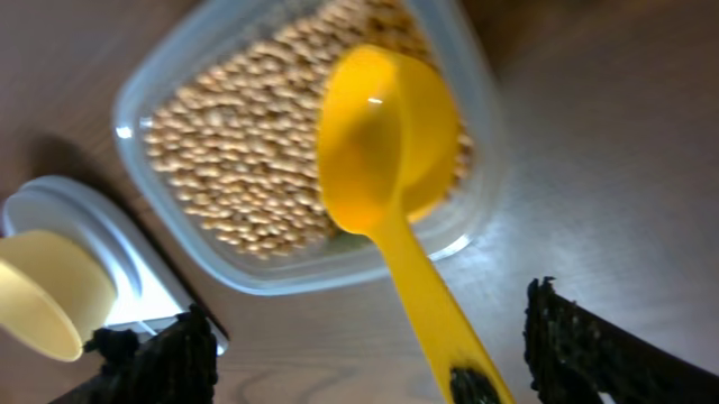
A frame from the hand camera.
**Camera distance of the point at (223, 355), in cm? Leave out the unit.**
38

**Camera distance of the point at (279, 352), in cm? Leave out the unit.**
34

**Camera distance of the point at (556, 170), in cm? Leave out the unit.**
18

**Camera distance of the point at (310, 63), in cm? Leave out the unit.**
15

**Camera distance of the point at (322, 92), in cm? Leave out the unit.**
15

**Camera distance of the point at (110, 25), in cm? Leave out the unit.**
23

